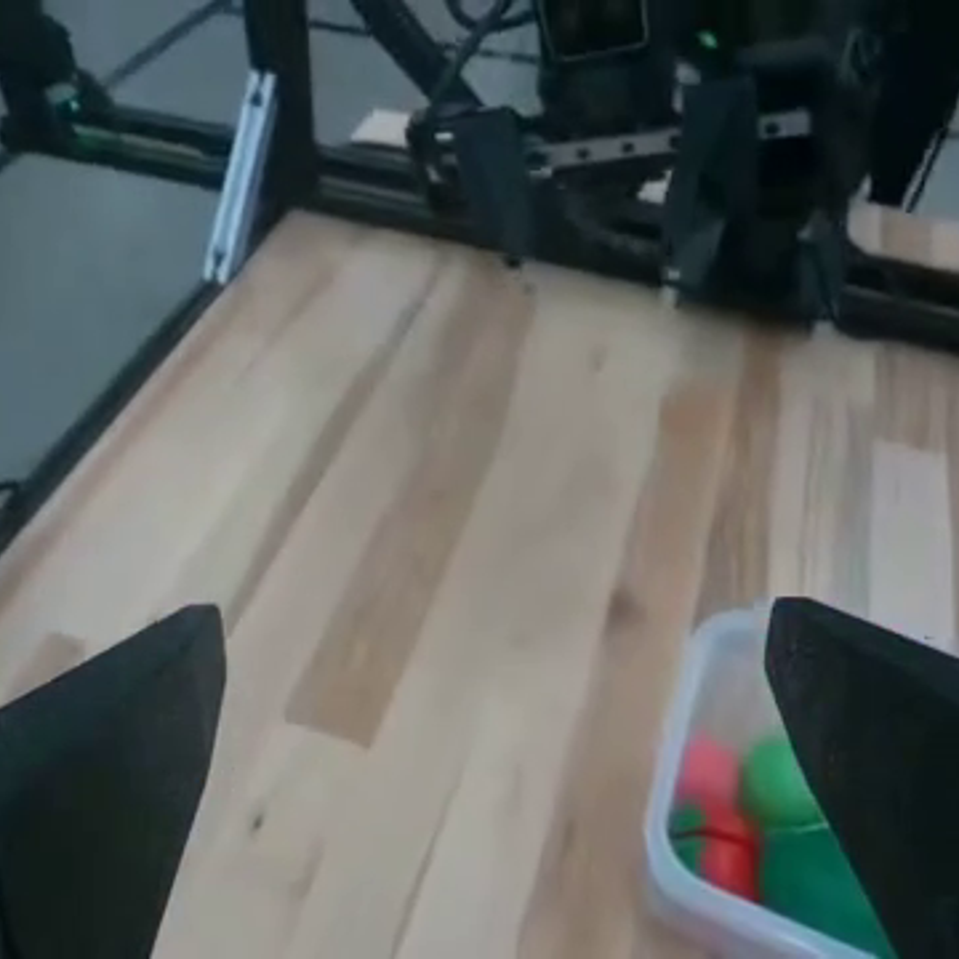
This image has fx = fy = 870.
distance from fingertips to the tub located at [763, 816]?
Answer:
Distance from the fingertips to the tub located at [763, 816]: 299 mm.
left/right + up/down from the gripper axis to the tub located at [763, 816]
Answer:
You'd move 130 mm to the right and 193 mm down.
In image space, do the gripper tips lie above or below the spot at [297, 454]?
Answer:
In the photo, the gripper tips are below the spot at [297, 454].
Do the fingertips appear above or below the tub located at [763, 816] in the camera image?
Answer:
In the camera image, the fingertips are above the tub located at [763, 816].
